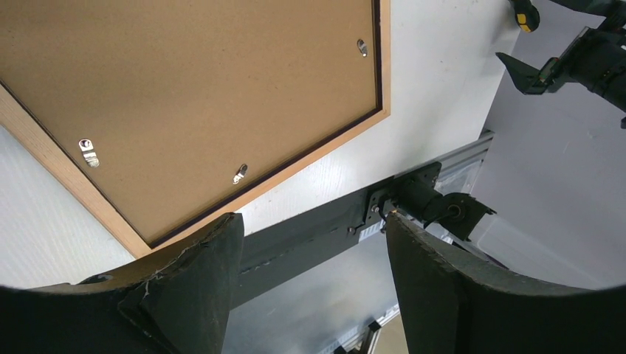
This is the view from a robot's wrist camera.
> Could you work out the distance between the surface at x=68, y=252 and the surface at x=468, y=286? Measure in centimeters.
I get 32.4 cm.
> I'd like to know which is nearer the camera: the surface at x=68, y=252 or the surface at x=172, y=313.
Closer: the surface at x=172, y=313
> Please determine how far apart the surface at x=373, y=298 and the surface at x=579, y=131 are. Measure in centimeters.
They're about 57.8 cm apart.
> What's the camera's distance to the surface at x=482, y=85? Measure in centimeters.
It's 58.2 cm away.
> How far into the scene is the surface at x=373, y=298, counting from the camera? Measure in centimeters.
80.2 cm.
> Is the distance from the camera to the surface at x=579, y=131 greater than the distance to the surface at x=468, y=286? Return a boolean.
True
